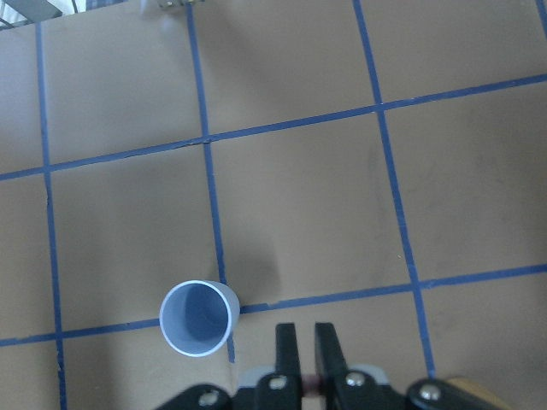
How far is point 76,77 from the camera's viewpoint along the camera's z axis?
593mm

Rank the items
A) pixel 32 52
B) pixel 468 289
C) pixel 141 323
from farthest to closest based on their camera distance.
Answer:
pixel 32 52 → pixel 141 323 → pixel 468 289

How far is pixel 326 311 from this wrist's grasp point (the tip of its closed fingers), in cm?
35.9

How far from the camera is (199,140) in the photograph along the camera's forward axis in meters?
0.557

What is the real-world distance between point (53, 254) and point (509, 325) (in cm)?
61.2

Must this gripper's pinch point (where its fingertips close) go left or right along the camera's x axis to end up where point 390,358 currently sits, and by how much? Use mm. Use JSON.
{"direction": "right", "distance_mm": 128}

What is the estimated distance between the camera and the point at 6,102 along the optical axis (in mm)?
602

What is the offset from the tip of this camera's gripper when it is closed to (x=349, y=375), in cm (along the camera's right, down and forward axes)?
(1.0, -0.9, -4.4)

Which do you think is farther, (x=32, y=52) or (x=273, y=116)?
(x=32, y=52)

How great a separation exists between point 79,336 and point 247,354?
236 millimetres

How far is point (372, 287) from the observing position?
0.503m

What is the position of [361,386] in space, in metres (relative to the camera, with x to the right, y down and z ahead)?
(0.023, 0.051, 0.110)

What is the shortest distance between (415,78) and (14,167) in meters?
0.592

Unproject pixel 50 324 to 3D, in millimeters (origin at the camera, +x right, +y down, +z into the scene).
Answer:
(-317, 170, 548)

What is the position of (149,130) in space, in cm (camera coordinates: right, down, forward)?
(-18.6, -10.4, 56.8)

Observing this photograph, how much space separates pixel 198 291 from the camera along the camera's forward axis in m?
0.515

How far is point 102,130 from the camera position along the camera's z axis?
57.7 centimetres

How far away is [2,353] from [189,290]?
30.5 centimetres

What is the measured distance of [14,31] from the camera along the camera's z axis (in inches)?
24.30

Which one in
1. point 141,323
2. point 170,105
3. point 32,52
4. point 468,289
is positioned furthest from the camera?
point 32,52

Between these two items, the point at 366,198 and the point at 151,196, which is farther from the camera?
the point at 151,196

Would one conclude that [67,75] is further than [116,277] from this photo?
Yes

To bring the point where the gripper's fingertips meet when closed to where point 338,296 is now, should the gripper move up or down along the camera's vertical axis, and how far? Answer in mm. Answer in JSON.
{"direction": "down", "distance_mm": 61}

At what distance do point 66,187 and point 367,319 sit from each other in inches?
18.04

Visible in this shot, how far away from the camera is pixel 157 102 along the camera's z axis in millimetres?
572

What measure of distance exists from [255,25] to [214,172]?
0.222m

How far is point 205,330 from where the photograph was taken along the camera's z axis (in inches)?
19.62
